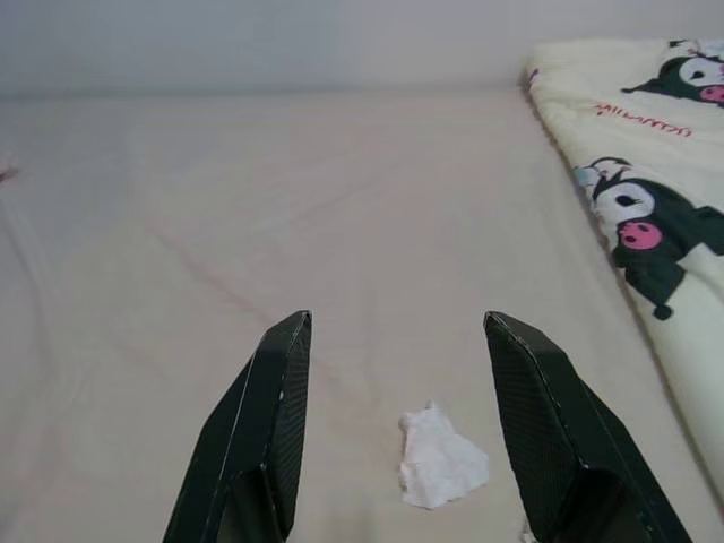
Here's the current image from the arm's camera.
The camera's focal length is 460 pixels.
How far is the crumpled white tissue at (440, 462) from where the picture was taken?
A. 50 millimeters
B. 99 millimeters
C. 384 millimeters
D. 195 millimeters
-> C. 384 millimeters
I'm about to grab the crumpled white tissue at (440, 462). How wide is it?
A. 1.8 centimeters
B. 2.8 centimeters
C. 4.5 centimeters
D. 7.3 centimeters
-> D. 7.3 centimeters
